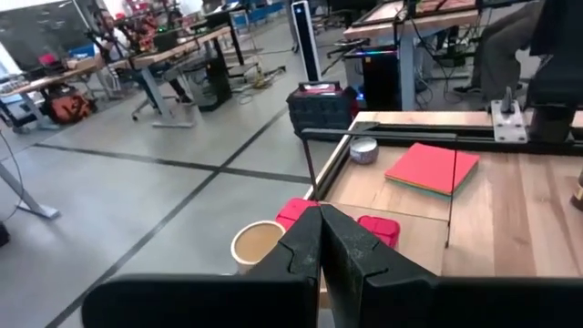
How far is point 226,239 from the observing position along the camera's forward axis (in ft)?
5.776

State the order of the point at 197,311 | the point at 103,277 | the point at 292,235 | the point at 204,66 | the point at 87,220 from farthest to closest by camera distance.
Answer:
1. the point at 204,66
2. the point at 87,220
3. the point at 103,277
4. the point at 292,235
5. the point at 197,311

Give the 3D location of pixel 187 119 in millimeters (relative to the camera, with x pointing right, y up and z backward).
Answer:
(-1347, 591, -3731)

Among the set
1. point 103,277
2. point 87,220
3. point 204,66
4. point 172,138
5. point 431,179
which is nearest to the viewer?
point 431,179

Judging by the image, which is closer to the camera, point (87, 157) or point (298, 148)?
point (298, 148)

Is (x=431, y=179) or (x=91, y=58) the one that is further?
(x=91, y=58)

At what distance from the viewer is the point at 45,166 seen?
3479 mm

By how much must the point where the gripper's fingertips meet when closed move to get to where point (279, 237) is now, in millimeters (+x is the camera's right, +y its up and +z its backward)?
(-24, -52, -186)

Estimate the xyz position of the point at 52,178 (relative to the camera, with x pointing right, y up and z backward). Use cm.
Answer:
(-257.8, -12.5, -311.9)

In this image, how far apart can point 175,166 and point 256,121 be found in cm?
95.4

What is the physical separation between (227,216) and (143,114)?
316.8cm

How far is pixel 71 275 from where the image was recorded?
70.88 inches

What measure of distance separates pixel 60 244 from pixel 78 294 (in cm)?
65.9

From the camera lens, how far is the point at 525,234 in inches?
16.18

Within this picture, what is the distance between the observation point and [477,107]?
204.7cm

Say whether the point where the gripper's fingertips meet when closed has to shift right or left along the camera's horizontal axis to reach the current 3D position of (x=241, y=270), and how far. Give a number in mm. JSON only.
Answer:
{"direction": "left", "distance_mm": 59}

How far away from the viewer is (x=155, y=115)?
13.655ft

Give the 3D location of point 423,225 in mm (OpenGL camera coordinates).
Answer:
(180, -82, -409)

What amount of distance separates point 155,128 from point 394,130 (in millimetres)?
3652

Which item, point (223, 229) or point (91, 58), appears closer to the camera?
point (223, 229)

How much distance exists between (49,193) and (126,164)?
73.3 cm

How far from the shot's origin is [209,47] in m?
3.856

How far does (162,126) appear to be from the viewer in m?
3.692

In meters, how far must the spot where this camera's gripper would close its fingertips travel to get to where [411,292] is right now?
0.067

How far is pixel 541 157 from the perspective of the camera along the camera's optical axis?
534 mm

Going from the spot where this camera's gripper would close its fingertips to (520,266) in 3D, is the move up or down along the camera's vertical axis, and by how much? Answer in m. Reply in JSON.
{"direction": "down", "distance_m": 0.110}

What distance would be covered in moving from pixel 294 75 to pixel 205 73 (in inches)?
51.11
